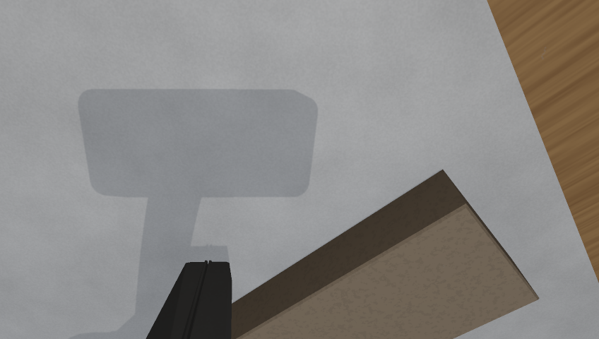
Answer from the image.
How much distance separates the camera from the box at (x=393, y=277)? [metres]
0.126 m
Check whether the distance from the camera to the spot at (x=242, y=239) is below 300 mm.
Yes
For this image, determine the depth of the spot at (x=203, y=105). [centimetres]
11.7 cm
